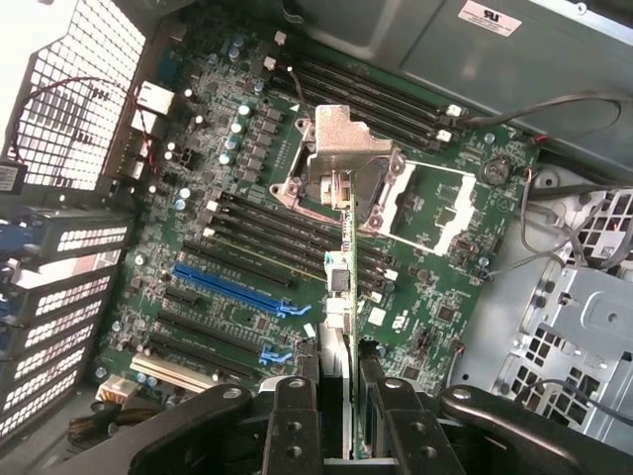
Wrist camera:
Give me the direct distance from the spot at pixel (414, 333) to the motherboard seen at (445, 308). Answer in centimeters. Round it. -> approx 3 cm
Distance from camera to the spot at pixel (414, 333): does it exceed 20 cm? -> yes
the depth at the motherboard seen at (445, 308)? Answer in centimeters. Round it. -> Close to 32 cm.
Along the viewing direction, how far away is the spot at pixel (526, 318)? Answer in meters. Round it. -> 0.34 m.
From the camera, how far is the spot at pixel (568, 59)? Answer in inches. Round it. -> I'd estimate 8 in.
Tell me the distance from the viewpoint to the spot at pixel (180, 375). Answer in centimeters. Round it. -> Around 31 cm.
